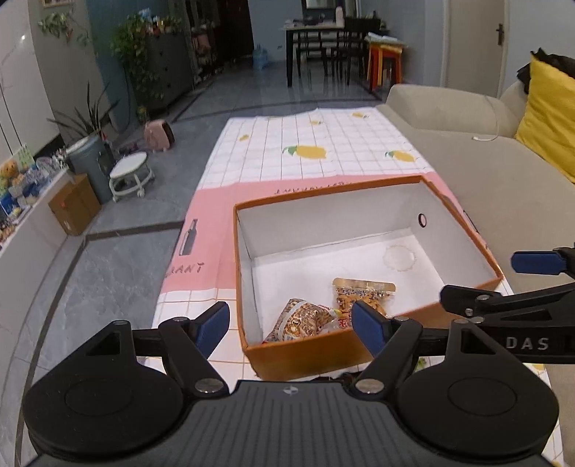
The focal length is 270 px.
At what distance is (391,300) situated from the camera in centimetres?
35.8

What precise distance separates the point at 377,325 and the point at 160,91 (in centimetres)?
304.6

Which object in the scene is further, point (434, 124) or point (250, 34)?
point (250, 34)

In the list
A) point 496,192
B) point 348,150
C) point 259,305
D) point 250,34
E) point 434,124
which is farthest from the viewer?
point 250,34

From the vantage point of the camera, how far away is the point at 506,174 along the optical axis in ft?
1.867

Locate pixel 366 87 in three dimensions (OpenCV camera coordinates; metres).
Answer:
(0.873, -1.641, 2.658)

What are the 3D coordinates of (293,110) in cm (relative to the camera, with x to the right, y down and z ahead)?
(5.3, -107.2, 221.4)

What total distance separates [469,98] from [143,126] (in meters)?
2.757

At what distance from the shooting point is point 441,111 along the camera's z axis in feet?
2.715

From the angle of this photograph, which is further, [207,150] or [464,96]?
[207,150]

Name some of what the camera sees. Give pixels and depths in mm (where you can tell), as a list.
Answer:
- yellow cushion (553, 117)
- white stool (129, 176): 1415 mm
- orange box (362, 189): 381 mm
- beige sofa (472, 169): 596 mm
- cardboard carton (74, 203): 1160 mm
- cloth (311, 154): 682 mm

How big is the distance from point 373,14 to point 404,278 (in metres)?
3.608

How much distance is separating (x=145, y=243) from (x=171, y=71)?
2.565 meters

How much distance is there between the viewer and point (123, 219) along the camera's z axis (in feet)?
4.112

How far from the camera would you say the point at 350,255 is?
0.425 meters

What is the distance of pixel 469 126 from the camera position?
80.9cm

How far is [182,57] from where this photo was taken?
2886mm

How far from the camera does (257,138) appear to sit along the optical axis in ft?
2.597
